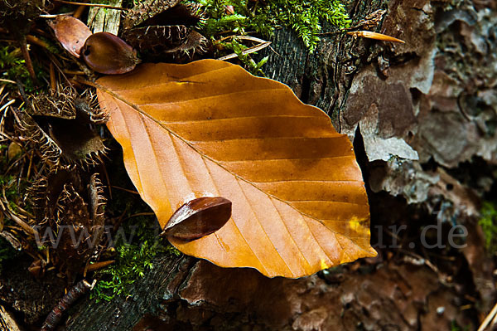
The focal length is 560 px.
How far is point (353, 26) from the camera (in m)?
0.136
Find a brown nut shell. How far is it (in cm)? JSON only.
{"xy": [199, 218], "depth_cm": 11.9}
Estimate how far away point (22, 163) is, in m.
0.133
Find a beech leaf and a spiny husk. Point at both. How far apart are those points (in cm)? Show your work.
Beech leaf: pixel (241, 164), depth ≈ 12.6 cm
Spiny husk: pixel (70, 215), depth ≈ 12.1 cm
Gap in the image plane ≈ 3.8 cm
Depth gap = 12.6 − 12.1 = 0.5 cm
Total distance = √(gap in the image plane² + depth gap²) = √(3.8² + 0.5²) = 3.8 cm
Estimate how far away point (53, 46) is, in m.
0.133
